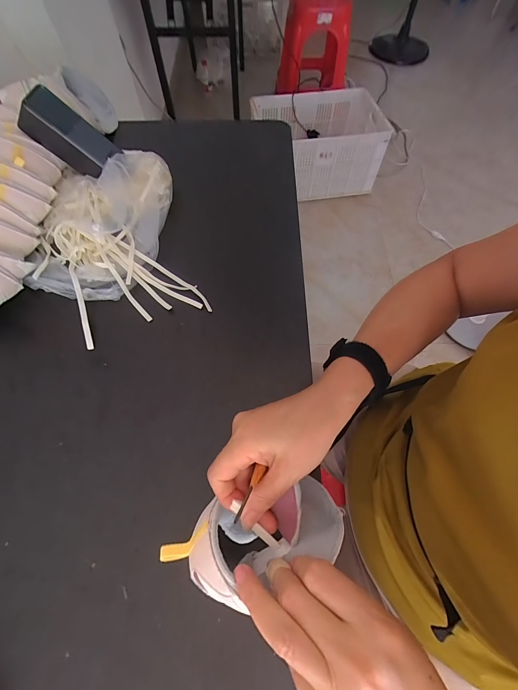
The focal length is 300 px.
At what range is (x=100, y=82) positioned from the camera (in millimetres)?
1119

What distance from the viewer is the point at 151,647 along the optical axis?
256 millimetres

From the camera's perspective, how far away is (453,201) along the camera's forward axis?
1.359 metres

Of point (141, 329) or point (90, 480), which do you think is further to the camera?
point (141, 329)

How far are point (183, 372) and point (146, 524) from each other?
0.160 meters

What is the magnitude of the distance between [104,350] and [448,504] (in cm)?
39.5

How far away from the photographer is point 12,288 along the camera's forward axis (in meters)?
0.392

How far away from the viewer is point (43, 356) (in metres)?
0.392

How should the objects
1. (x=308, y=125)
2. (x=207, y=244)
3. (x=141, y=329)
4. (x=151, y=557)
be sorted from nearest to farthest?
(x=151, y=557) < (x=141, y=329) < (x=207, y=244) < (x=308, y=125)

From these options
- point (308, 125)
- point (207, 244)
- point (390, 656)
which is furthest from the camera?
point (308, 125)

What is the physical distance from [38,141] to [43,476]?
47.7 cm

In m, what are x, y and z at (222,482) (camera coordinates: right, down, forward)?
(-0.029, 0.109, 0.236)

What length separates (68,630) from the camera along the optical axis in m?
0.262

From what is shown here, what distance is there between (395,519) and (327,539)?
15.3 cm

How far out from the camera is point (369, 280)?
1265 millimetres

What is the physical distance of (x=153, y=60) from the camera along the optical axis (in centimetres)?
172.5

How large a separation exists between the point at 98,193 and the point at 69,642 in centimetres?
53.7

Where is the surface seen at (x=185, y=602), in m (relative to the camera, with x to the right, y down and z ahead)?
(-0.067, 0.234, 0.271)

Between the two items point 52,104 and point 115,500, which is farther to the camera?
point 52,104

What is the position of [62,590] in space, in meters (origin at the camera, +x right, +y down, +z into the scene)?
(-0.180, 0.224, 0.272)

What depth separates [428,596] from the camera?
0.315 metres

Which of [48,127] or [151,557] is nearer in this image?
[151,557]

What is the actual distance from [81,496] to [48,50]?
1.001 meters
